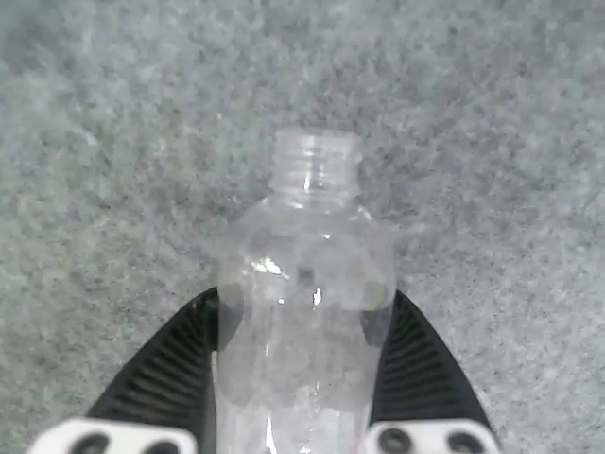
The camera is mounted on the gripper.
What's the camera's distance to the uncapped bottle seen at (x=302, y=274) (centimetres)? 12.1
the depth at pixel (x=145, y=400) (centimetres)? 8.3
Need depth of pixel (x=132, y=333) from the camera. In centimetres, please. 13.7
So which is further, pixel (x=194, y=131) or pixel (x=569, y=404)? pixel (x=569, y=404)
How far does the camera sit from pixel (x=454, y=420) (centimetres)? 8.0
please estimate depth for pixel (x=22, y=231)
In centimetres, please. 12.2
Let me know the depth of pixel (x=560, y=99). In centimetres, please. 12.6
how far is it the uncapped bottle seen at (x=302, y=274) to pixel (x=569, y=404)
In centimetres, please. 13.0
